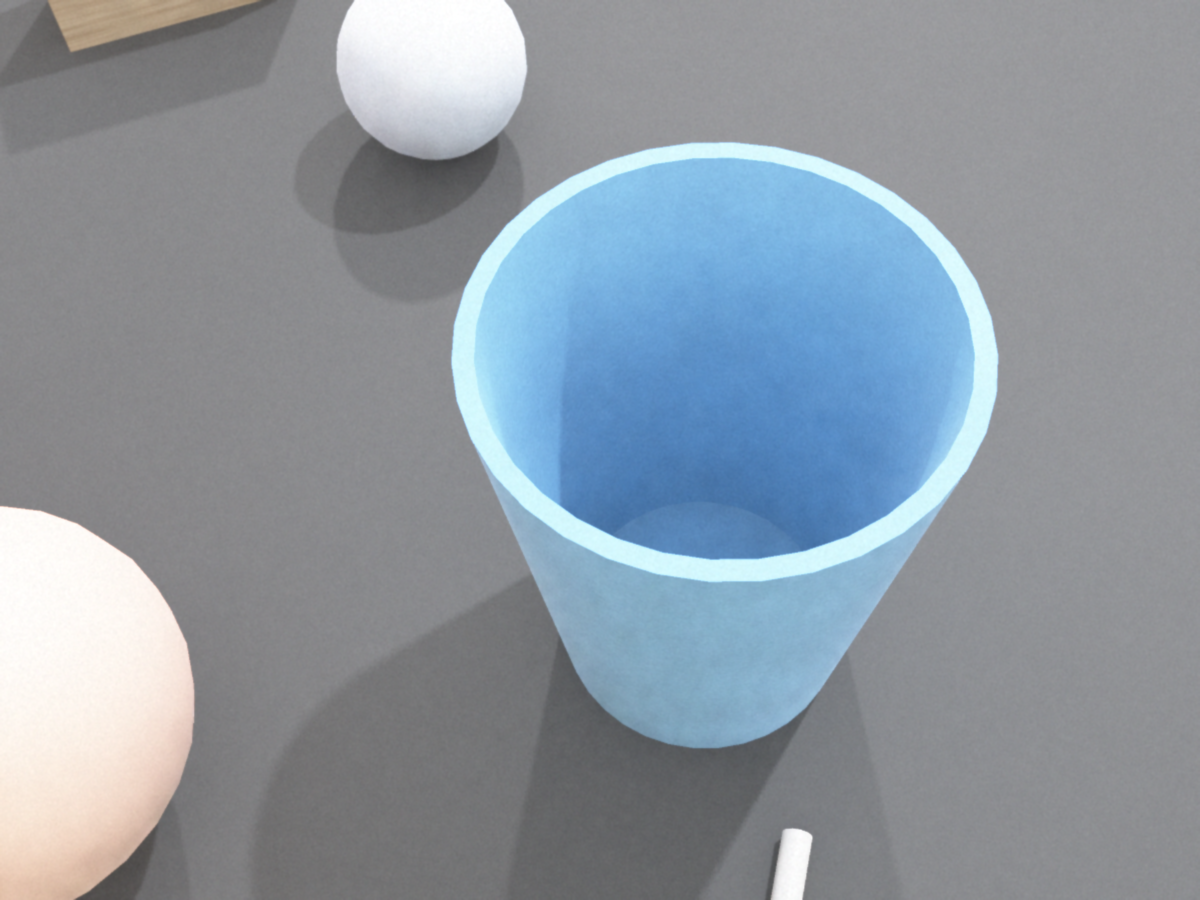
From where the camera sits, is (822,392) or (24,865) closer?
(24,865)

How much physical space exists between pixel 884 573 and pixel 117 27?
10.26 inches

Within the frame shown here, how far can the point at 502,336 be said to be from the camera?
206mm

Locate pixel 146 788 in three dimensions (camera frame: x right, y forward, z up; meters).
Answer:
(-0.069, 0.214, -0.052)

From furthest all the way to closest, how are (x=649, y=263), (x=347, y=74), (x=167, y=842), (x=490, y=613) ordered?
(x=347, y=74) → (x=490, y=613) → (x=167, y=842) → (x=649, y=263)

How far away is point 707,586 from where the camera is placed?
17.4 cm

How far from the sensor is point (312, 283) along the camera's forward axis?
31.3 cm

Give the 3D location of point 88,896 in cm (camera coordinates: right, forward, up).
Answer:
(-8.8, 24.1, -7.7)

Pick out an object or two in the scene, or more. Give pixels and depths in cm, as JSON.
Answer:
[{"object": "ball", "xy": [431, 72], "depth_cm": 29.9}]

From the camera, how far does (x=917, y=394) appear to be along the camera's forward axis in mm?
212

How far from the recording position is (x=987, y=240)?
1.030 feet

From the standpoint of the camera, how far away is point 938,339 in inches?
8.00

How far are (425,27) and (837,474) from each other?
133mm

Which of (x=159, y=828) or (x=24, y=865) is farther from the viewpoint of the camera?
(x=159, y=828)

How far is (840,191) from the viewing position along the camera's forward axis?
8.19 inches

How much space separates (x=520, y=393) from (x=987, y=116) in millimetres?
172

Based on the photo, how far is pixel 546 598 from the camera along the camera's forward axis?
8.75 inches

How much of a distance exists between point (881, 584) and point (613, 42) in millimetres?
199
